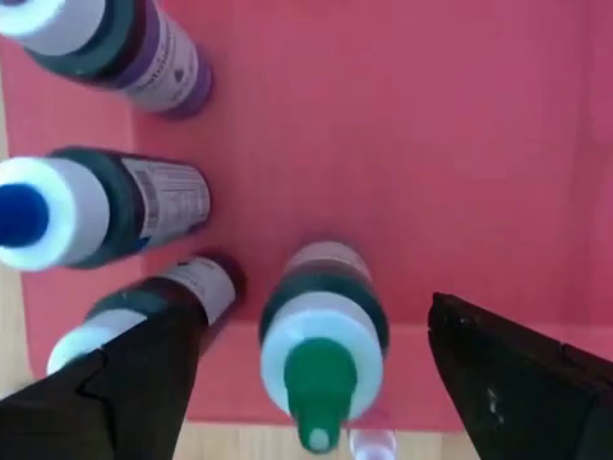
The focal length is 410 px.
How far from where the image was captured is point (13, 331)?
0.200m

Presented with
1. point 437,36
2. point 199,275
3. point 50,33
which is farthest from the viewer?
point 437,36

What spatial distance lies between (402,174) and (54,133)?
0.161 meters

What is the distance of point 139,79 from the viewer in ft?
0.409

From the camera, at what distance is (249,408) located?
19.5 centimetres

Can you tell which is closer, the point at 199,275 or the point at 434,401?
the point at 199,275

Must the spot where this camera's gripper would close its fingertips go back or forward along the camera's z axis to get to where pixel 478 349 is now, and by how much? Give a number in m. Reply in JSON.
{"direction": "back", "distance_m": 0.024}

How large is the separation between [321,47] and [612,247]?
14.4 centimetres

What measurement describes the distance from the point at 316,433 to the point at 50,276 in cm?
17.9

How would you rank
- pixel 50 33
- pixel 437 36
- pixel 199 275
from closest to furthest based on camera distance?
pixel 50 33 → pixel 199 275 → pixel 437 36

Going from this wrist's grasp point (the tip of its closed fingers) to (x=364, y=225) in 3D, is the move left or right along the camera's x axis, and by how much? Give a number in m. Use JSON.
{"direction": "right", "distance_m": 0.024}

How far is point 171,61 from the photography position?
0.134m

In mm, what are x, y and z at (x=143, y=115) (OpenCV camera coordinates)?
(-74, -52, 182)

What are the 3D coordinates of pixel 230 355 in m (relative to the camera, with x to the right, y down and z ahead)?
(-0.036, 0.059, 0.192)

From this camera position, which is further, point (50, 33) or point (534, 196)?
point (534, 196)

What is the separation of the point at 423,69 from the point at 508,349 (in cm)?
13.0

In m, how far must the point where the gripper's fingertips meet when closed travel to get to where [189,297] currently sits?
0.044

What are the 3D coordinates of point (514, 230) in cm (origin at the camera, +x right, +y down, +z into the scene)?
(8.5, 0.0, 17.8)

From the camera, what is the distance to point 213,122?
7.11 inches

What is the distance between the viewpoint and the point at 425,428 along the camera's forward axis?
0.625 ft

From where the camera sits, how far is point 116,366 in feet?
0.214

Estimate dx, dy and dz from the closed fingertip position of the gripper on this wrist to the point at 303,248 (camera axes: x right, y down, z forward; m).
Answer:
(-0.003, -0.012, 0.066)

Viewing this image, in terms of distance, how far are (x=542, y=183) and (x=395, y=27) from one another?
87 millimetres

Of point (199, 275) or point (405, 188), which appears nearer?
point (199, 275)

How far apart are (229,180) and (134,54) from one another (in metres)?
0.076

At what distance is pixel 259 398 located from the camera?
0.194 m

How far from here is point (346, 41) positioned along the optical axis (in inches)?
6.83
